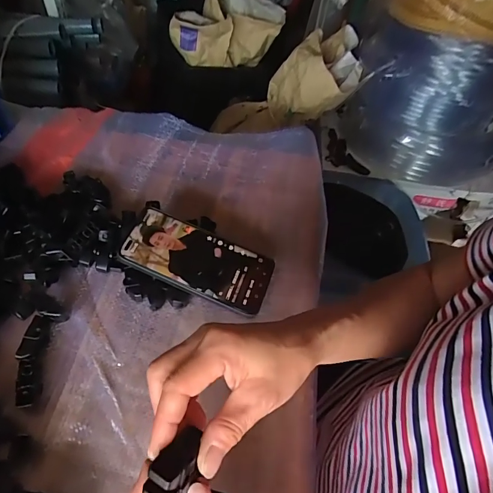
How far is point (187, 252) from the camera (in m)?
0.409
